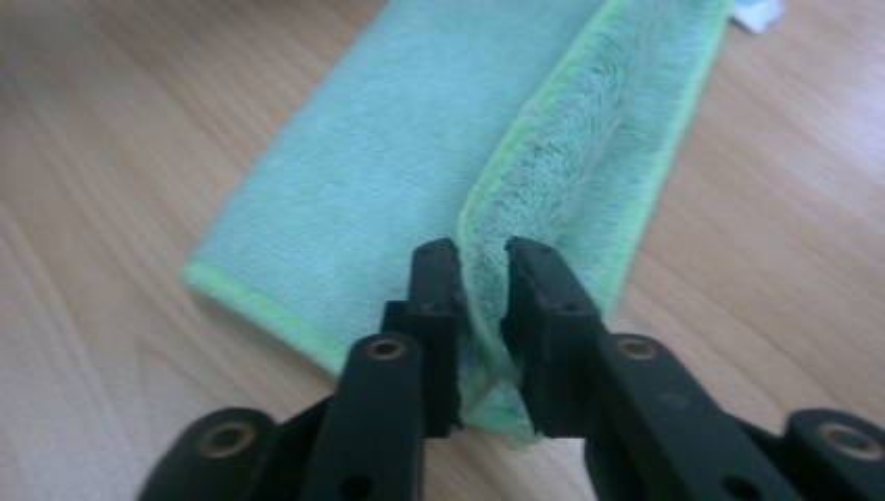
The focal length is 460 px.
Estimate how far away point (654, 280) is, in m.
0.14
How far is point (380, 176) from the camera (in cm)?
15.2
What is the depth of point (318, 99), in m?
0.17
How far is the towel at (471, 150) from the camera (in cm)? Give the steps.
Real size ≈ 12.5 cm
Endpoints: (335, 67), (634, 251)
Size in the image = √((634 − 335)² + (251 − 67)²) = 351 px
Depth = focal length × real size / size in the image = 460 × 12.5 / 351 = 16.4 cm
